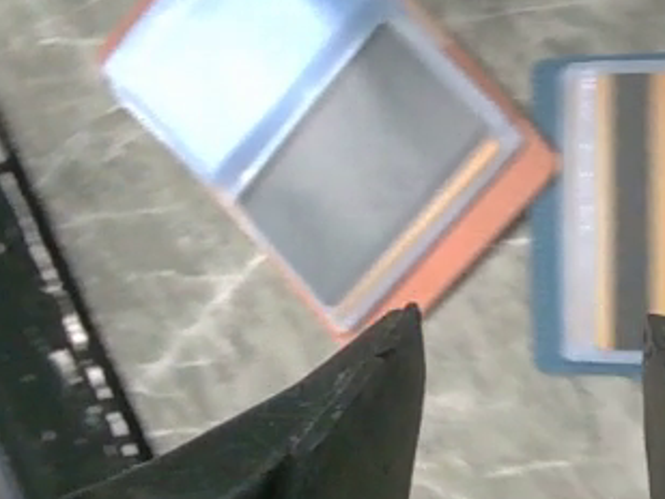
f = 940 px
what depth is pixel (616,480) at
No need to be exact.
12 in.
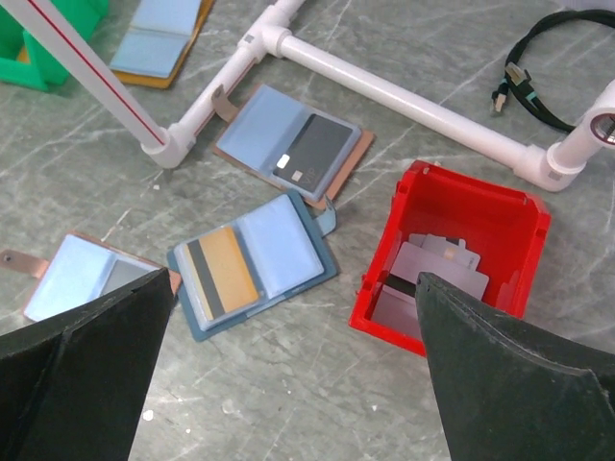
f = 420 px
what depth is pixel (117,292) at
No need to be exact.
5 in.
